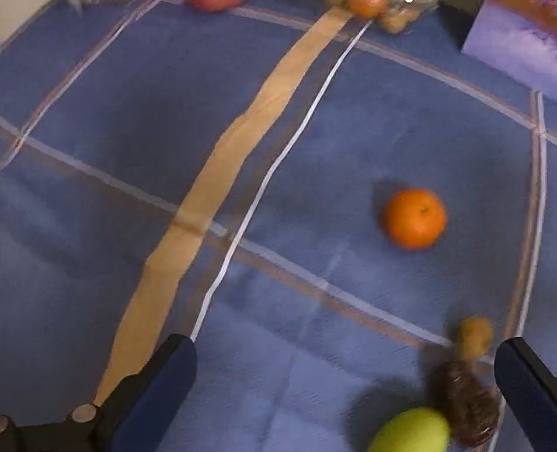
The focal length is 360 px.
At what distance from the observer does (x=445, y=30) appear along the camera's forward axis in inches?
12.91

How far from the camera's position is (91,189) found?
0.240m

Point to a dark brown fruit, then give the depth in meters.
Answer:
(467, 402), 0.159 meters

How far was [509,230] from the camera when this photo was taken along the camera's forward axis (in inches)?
8.92

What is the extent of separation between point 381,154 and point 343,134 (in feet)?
0.106

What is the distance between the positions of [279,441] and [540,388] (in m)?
0.153

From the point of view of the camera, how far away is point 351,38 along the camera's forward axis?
0.307 m

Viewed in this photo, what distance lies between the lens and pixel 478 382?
0.554ft

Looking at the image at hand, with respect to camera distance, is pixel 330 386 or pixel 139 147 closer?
pixel 330 386

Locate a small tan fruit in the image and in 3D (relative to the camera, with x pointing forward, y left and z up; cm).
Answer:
(474, 336), at (18.2, -11.4, -6.7)

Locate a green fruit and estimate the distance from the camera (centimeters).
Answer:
[407,449], 14.6 centimeters

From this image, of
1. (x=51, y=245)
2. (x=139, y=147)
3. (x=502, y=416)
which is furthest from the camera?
(x=139, y=147)

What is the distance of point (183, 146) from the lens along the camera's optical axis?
253 millimetres

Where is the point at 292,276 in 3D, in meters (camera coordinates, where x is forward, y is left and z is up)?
(0.216, -0.008, -0.030)

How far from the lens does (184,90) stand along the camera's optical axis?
0.908 ft

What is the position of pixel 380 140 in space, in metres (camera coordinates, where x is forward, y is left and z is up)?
(0.256, -0.075, 0.065)

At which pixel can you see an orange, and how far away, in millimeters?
(414, 217), 203 millimeters

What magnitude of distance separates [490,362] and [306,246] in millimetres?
143

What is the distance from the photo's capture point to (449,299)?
8.21 inches

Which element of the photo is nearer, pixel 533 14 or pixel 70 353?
pixel 70 353

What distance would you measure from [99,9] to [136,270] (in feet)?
1.136
